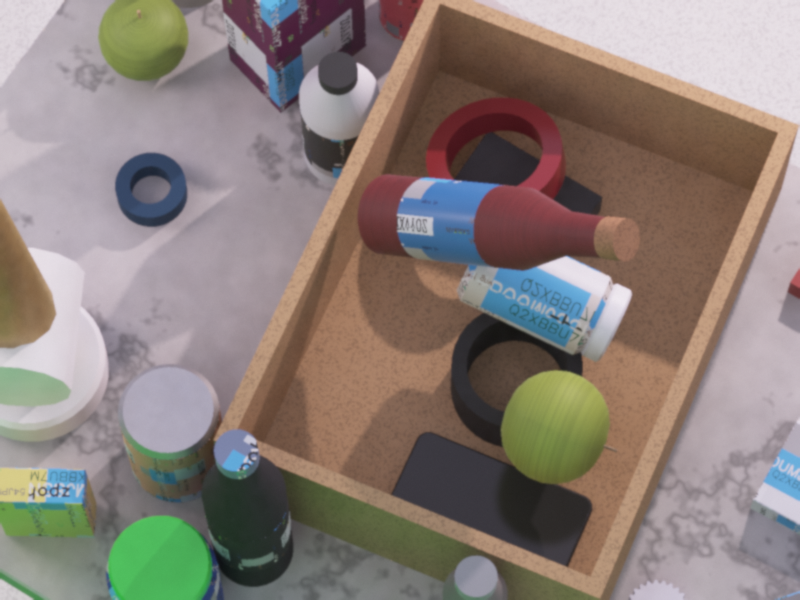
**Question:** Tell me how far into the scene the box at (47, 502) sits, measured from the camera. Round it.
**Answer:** Depth: 2.2 m.

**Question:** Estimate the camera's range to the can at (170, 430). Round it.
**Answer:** It's 2.2 m away.

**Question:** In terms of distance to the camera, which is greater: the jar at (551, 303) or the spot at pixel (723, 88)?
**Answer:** I think the spot at pixel (723, 88).

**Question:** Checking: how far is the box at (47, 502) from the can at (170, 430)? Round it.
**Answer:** My estimate is 0.1 m.

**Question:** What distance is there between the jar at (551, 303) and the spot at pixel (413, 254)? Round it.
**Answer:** Approximately 0.1 m.

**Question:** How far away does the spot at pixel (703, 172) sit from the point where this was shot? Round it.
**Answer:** Estimated at 2.4 m.

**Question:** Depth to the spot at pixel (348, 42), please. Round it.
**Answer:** Close to 2.4 m.

